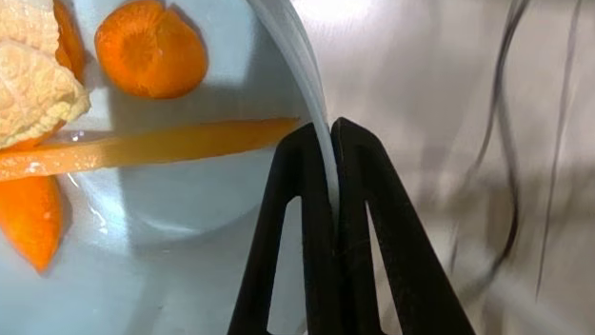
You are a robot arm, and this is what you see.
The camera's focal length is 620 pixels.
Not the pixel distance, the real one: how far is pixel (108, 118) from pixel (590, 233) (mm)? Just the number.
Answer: 649
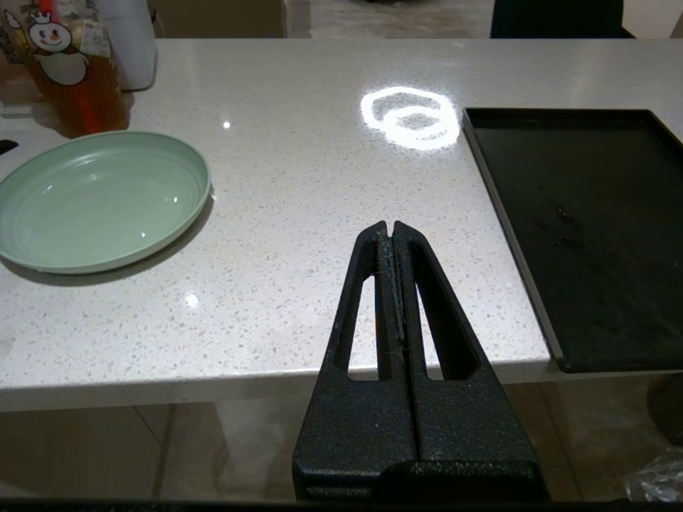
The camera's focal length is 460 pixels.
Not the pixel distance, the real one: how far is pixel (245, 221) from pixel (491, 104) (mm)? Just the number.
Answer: 381
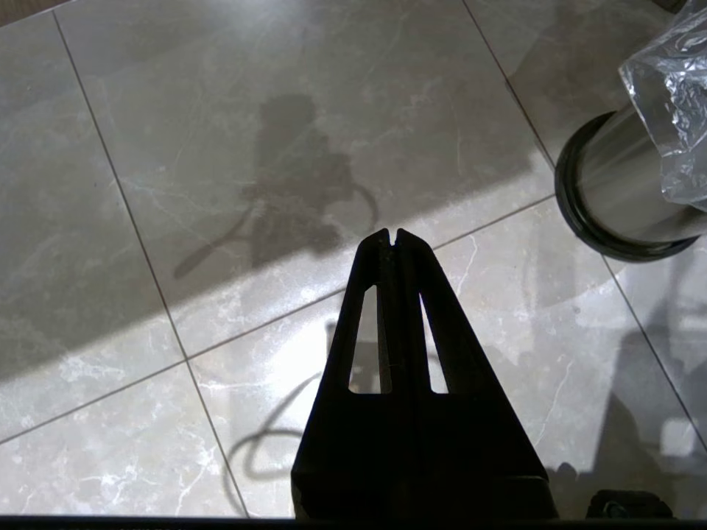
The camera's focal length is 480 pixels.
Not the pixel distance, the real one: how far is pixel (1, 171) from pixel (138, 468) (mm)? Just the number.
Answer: 497
